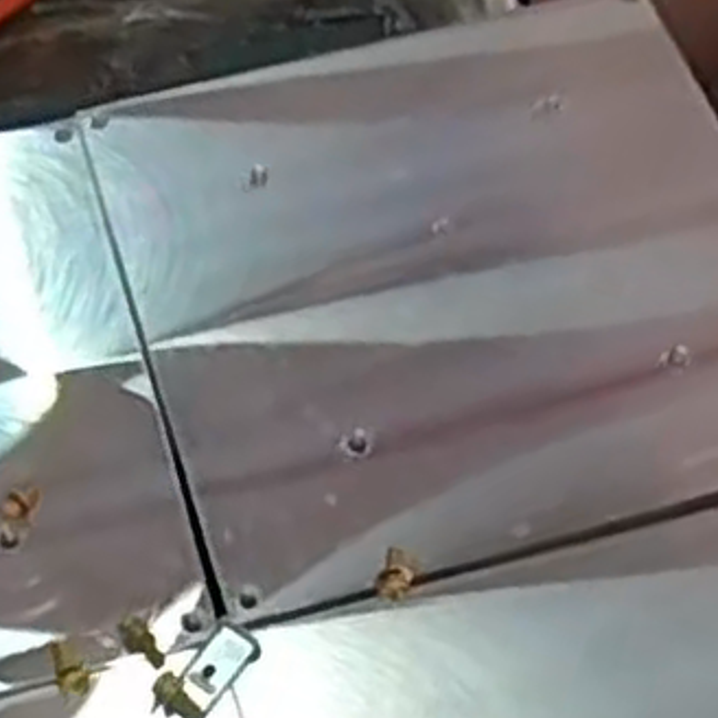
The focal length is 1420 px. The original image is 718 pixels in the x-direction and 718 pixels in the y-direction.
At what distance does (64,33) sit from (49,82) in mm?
18

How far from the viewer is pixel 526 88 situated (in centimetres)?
38.0

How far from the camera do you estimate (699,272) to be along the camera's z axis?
0.353m

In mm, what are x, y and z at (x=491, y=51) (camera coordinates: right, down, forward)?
(34, -80, 382)

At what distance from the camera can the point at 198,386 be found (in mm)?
339

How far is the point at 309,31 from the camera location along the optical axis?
46.5cm

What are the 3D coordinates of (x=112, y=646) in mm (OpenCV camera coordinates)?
(-52, 61, 295)

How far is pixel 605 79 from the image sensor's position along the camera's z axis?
1.240ft

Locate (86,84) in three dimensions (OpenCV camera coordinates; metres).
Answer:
(-0.088, -0.088, 0.456)

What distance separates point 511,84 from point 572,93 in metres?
0.016

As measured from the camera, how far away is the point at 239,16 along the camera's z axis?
46.8cm

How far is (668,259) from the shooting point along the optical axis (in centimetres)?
35.6

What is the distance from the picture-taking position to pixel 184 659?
0.294 m

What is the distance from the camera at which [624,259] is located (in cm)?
35.7
